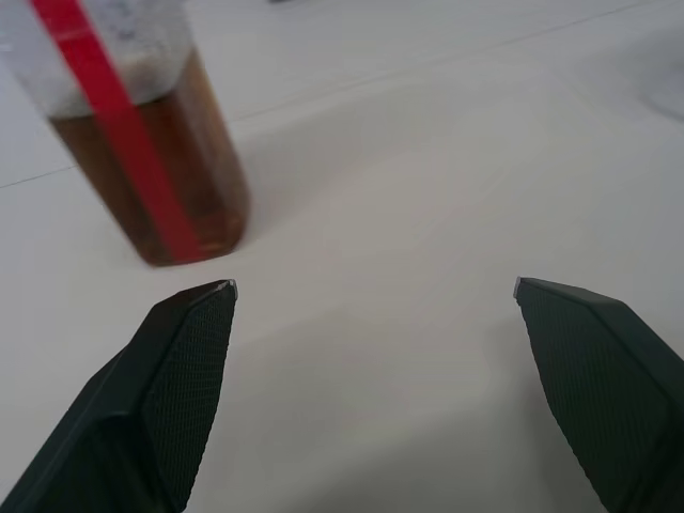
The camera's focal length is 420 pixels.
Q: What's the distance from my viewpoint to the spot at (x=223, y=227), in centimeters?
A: The depth is 16.7 centimeters.
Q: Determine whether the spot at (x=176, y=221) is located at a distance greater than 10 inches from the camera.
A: No.
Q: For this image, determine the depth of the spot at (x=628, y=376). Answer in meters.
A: Roughly 0.064 meters from the viewpoint.
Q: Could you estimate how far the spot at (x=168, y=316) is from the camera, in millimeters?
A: 73 millimeters, roughly.
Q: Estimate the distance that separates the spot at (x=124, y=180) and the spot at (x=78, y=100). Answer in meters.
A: It's about 0.028 meters.
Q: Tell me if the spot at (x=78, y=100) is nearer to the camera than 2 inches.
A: No.
